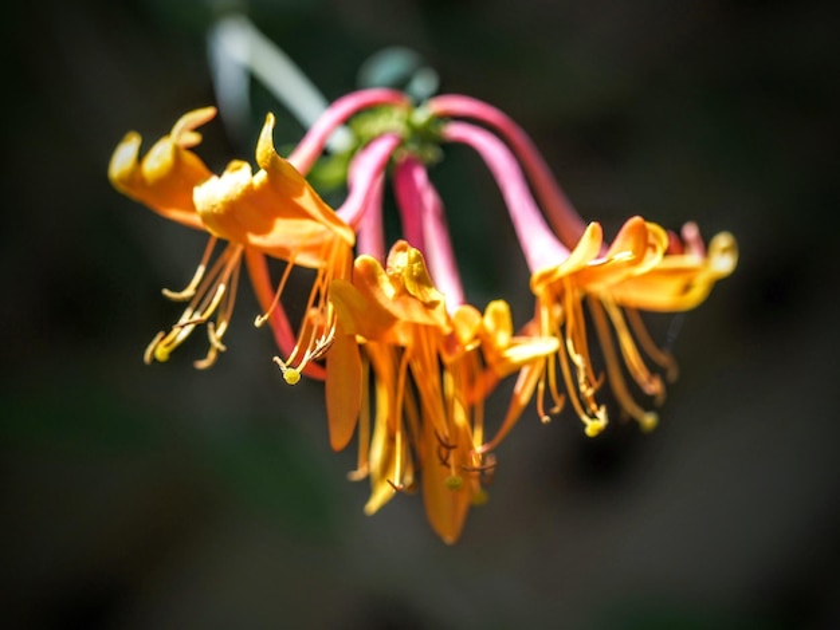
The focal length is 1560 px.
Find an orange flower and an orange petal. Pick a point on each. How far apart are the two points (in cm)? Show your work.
Orange flower: at (282, 235), depth: about 14.6 cm
Orange petal: at (342, 389), depth: about 14.3 cm
Offset across the image: about 1.5 cm
Depth offset = 14.6 - 14.3 = 0.3 cm
Straight-line distance = sqrt(offset across the image^2 + depth offset^2) = sqrt(1.5^2 + 0.3^2) = 1.5 cm
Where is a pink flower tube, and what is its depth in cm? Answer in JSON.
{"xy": [525, 156], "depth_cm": 17.1}
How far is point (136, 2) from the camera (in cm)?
21.3
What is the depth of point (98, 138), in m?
0.22
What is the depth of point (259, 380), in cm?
21.7
